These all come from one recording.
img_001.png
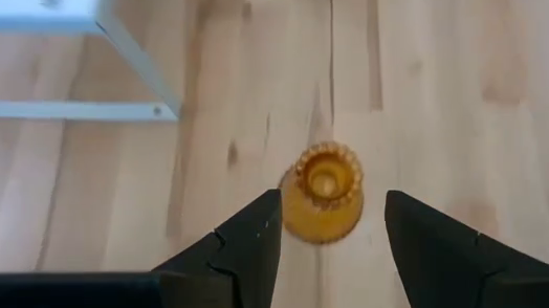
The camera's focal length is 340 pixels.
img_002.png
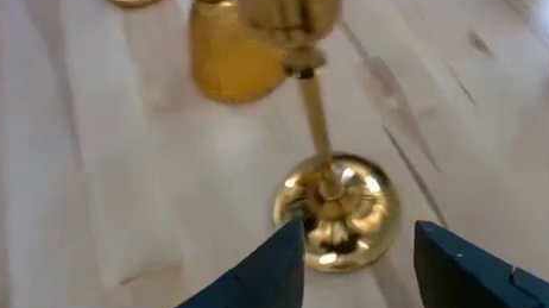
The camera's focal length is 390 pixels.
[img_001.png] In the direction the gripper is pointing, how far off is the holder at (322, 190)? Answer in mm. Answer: 73
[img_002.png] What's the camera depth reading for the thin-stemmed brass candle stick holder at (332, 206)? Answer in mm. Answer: 205
